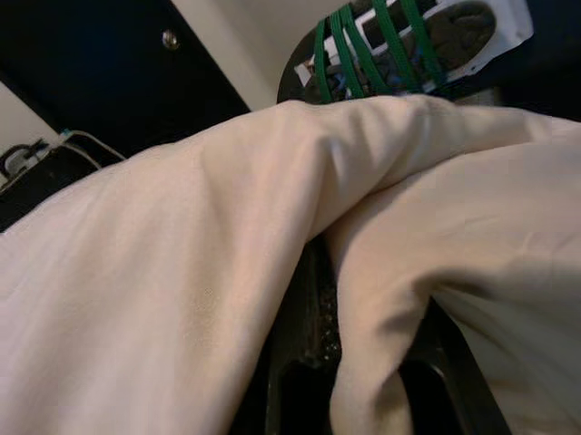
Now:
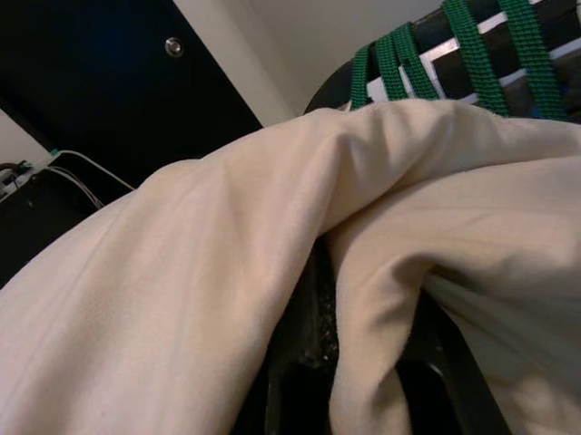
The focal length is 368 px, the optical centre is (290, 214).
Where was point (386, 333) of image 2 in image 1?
moved
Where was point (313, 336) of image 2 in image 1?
on the gripper
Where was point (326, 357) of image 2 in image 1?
on the gripper
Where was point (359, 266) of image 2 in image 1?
moved
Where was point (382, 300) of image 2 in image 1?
moved
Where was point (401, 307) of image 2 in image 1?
on the gripper
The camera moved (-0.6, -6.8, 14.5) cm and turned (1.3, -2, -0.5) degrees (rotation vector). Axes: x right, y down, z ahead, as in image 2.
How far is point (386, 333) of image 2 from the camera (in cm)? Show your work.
Match in image 1: it moved, so can't triangulate
Depth by eye ≈ 6.0 cm
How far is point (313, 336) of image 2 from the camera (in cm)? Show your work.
Match in image 1: it moves with the camera, so can't triangulate
Depth by eye ≈ 6.2 cm
